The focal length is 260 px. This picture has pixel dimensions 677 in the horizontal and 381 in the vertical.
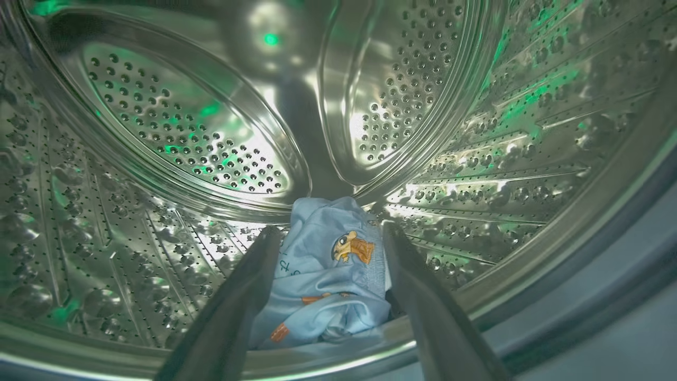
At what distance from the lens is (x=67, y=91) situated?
257 millimetres

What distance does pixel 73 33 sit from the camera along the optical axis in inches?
9.42

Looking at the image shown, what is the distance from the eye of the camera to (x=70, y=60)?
25.1 centimetres

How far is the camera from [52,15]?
0.729ft

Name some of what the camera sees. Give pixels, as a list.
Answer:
- grey gasket (608,296)
- light blue garment (323,274)
